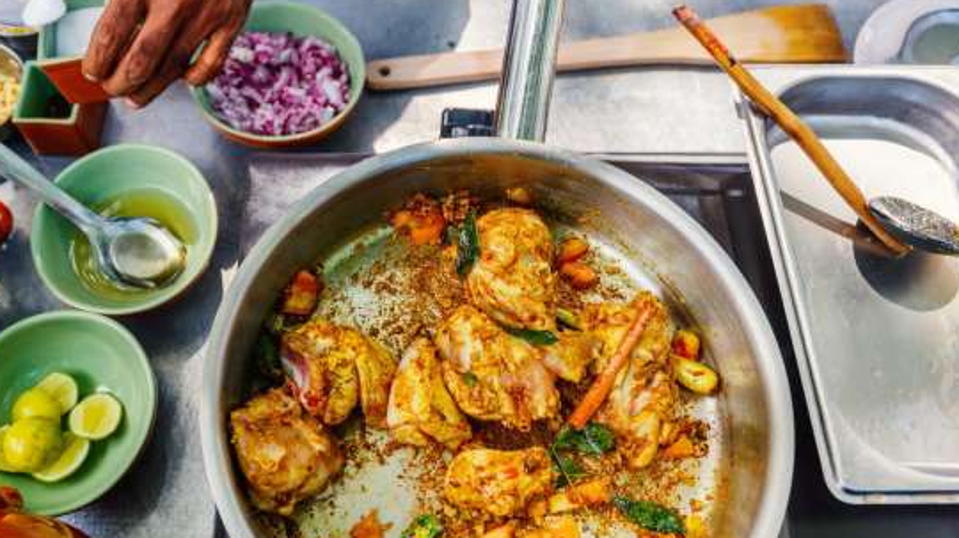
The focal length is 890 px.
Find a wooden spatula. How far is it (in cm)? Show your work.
Location: (640, 50)
Edge pixels: (366, 75), (839, 32)
Apparent size = sqrt((839 - 366)**2 + (75 - 32)**2) = 475 px
Actual size ~ 30.8 cm
Distance = focal length * actual size / apparent size = 890 * 30.8 / 475 = 57.7 cm
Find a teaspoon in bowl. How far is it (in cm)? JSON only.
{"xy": [105, 233], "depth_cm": 50.4}
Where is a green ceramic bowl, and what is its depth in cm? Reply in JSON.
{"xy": [93, 373], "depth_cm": 49.4}
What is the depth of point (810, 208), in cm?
51.0
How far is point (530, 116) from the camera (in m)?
0.439
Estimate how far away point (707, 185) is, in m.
0.482
